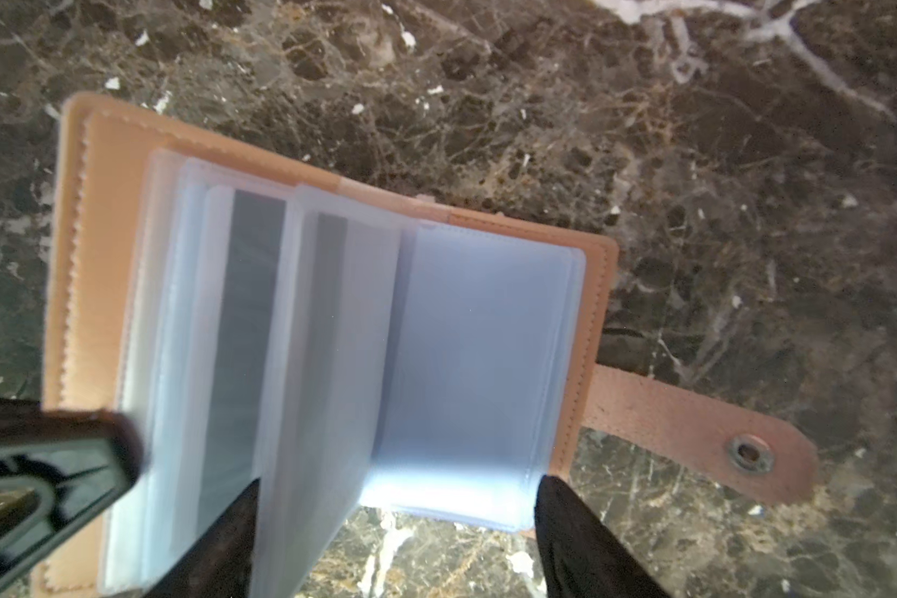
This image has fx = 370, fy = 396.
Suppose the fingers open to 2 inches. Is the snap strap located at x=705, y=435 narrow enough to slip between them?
Yes.
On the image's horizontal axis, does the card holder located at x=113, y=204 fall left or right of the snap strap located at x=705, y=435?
left
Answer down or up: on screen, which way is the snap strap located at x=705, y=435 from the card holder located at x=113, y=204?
down
